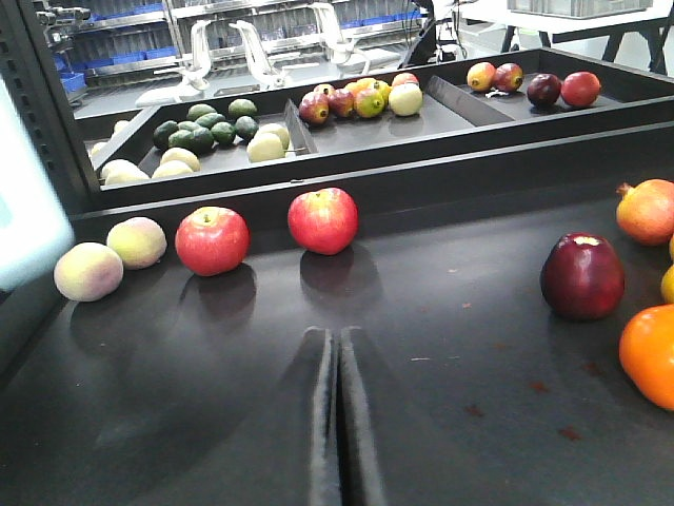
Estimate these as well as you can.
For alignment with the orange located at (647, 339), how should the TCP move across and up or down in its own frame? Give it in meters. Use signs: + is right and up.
[0.254, -0.156]
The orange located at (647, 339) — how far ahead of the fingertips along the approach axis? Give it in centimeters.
25.8
